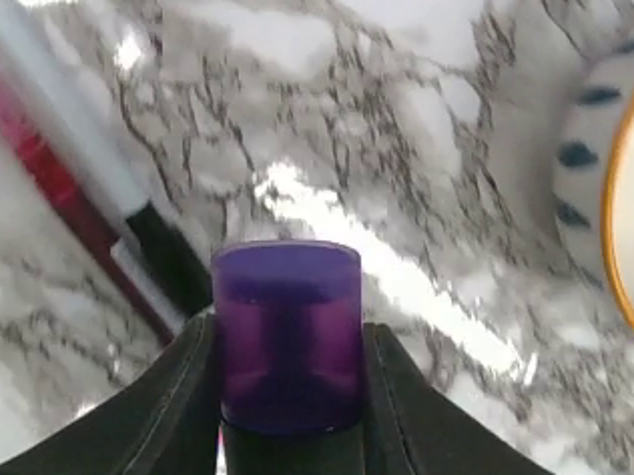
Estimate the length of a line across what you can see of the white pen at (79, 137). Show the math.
Real span ≈ 1.3 cm
Edges: (58, 152), (101, 123)
Apparent span = √((101 − 58)² + (152 − 123)²) = 52 px
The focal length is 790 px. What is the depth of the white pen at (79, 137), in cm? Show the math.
Depth = focal length × real span ÷ apparent span = 790 × 1.3 ÷ 52 = 19.8 cm
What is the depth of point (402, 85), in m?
0.23
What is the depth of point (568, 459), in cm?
28.3
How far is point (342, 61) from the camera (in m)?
0.22
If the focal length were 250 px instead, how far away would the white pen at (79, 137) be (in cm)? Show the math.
Depth = focal length × real span ÷ apparent span = 250 × 1.3 ÷ 52 = 6.2 cm
